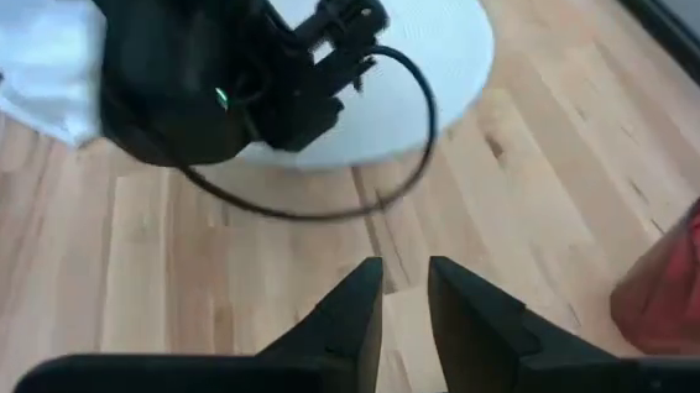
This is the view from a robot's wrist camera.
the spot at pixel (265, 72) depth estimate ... 0.25 meters.
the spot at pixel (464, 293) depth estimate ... 0.08 meters.
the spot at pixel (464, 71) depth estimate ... 0.43 meters.
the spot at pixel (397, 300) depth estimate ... 0.30 meters.
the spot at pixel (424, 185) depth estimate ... 0.36 meters.
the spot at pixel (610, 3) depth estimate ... 0.47 meters.
